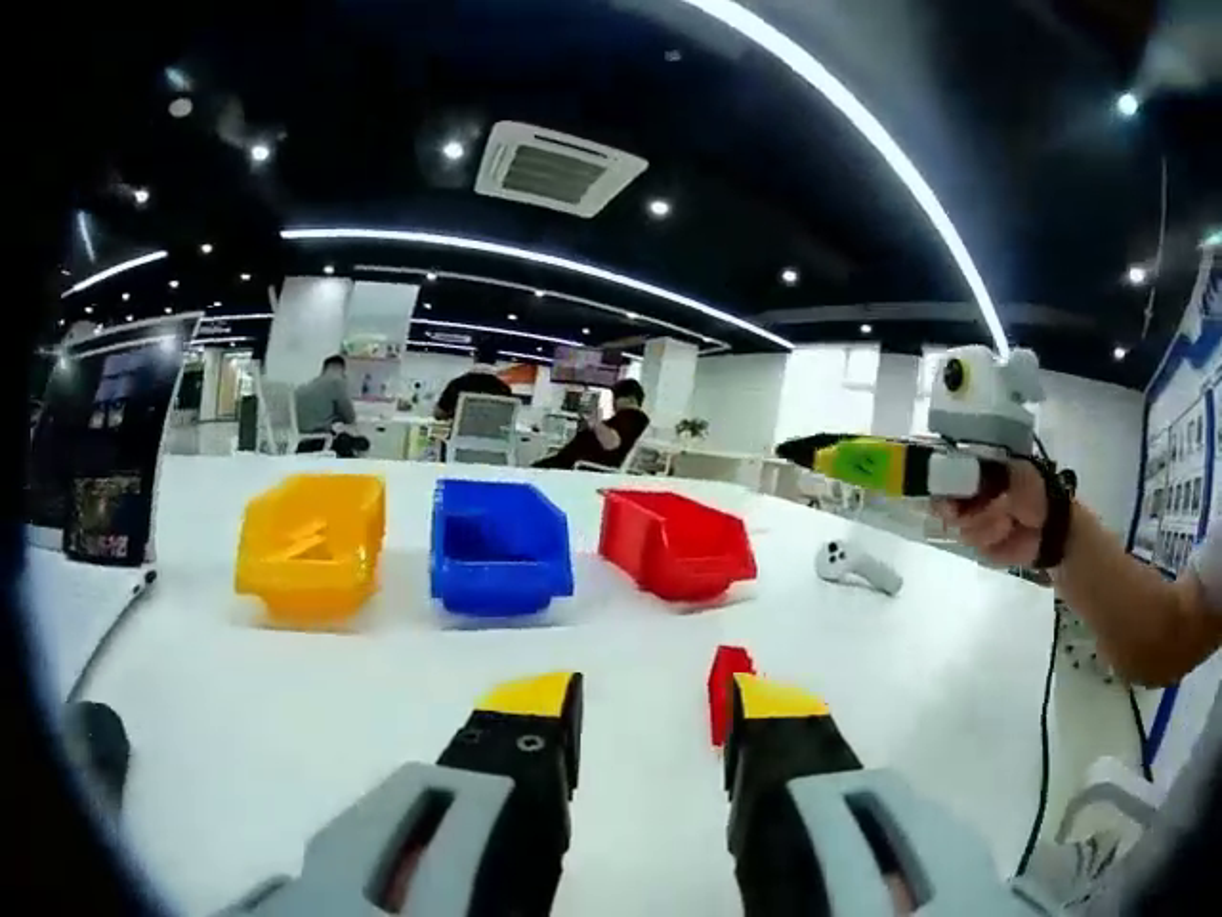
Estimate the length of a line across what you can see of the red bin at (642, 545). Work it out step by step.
Real size ≈ 17.5 cm
Edges: (600, 542), (750, 550)
Apparent size = √((750 − 600)² + (550 − 542)²) = 150 px
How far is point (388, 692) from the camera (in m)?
0.181
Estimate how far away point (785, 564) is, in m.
0.545
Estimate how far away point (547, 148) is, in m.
1.677
